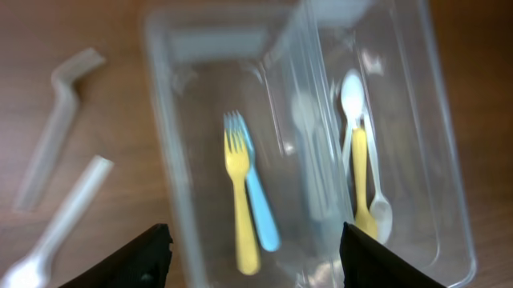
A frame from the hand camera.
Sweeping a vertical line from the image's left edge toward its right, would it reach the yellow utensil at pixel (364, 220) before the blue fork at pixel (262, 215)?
no

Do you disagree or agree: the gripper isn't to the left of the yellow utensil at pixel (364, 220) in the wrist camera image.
disagree

